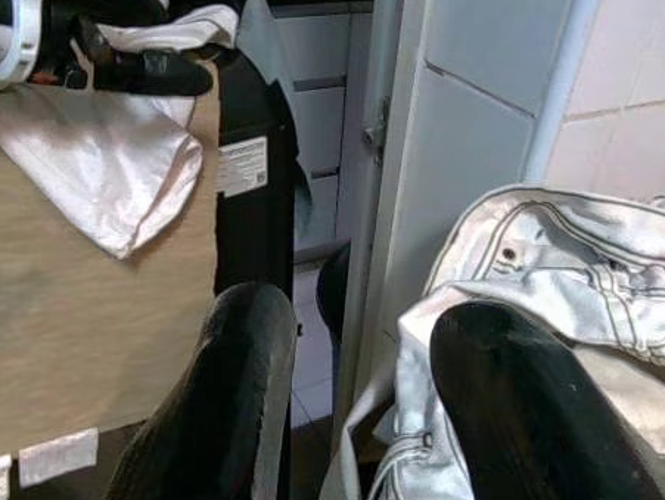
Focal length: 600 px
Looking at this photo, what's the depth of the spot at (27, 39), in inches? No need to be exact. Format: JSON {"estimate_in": 12}
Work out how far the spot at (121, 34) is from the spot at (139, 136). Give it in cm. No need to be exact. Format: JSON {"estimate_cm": 9}
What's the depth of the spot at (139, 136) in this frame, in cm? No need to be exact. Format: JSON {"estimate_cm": 46}
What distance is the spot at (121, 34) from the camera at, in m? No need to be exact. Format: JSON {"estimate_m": 0.38}
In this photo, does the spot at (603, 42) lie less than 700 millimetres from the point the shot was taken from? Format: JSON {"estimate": true}
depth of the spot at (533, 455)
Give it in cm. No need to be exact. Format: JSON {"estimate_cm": 7}
